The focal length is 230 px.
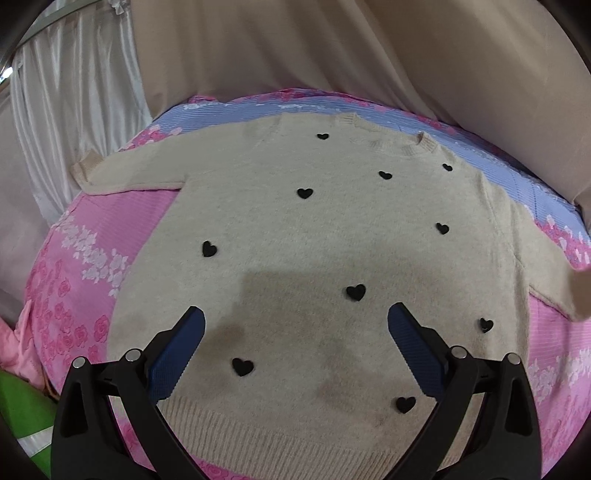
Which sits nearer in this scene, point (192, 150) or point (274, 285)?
point (274, 285)

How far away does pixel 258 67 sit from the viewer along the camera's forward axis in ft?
1.47

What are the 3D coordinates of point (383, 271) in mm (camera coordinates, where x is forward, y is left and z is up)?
(218, -90, -32)

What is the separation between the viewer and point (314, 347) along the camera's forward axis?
18.2cm

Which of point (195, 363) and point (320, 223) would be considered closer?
point (195, 363)

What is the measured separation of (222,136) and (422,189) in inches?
13.40

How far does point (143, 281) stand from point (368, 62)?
561mm

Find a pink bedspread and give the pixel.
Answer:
(85, 295)

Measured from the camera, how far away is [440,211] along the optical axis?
0.26 metres

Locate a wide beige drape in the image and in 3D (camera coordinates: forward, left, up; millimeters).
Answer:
[332, 48], at (362, -84, 423)

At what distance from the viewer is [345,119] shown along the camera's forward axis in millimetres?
361

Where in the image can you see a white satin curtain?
(74,110)

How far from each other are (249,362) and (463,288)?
235 millimetres

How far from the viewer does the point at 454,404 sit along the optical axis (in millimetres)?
40

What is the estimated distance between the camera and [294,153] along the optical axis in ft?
1.06

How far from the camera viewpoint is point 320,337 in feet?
0.61

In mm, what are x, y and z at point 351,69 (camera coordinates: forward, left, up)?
(399, -131, 392)

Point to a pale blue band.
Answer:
(517, 177)

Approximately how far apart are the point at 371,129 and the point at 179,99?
52.4cm

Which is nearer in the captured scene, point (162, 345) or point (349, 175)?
point (162, 345)

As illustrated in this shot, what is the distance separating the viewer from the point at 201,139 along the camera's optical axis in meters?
0.37
